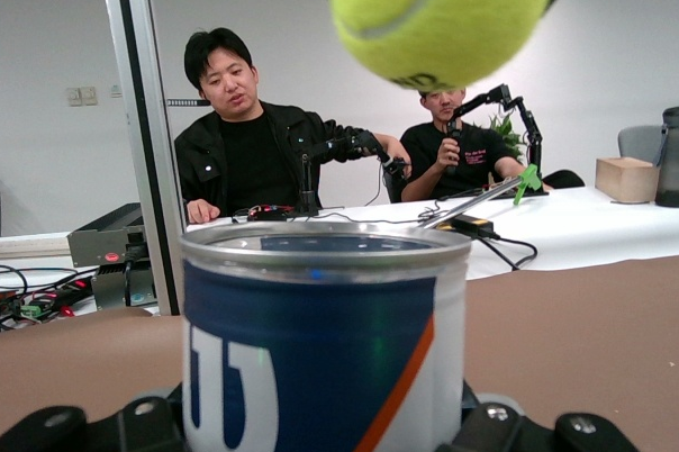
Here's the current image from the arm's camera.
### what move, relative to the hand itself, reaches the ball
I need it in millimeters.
right 37 millimetres / up 133 millimetres / back 11 millimetres

